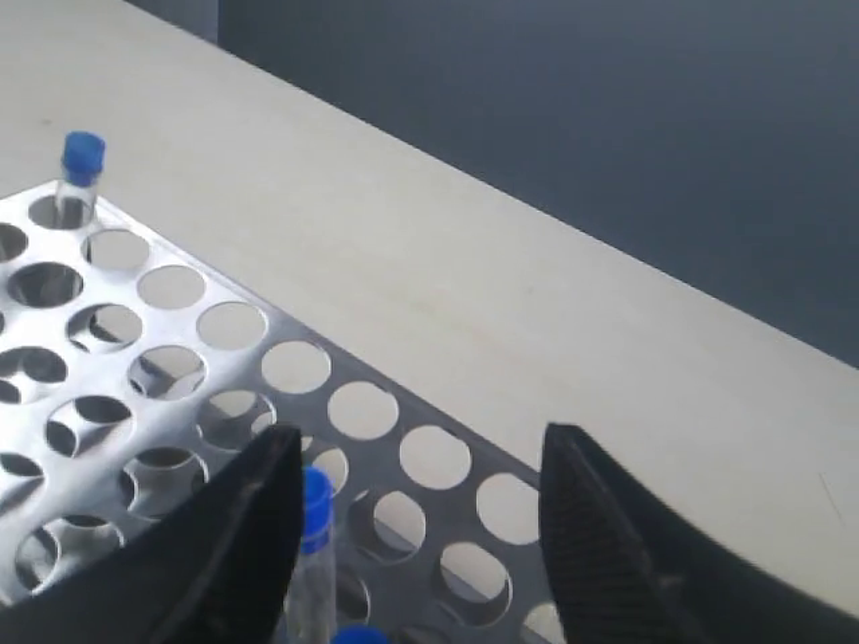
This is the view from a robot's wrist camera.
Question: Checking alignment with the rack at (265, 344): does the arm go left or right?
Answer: left

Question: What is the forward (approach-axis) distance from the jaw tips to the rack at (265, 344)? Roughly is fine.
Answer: 0.09 meters

